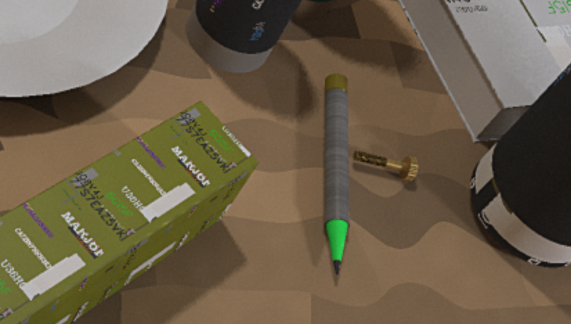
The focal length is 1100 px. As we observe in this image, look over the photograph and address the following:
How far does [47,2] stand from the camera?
502 mm

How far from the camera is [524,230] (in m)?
0.513

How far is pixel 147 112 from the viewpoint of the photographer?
1.622 feet

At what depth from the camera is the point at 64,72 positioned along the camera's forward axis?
46.8 cm

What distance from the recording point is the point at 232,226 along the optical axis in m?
0.478

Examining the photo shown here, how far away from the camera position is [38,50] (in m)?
0.479

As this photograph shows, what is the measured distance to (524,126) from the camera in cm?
50.5

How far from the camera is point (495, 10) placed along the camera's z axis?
23.11 inches
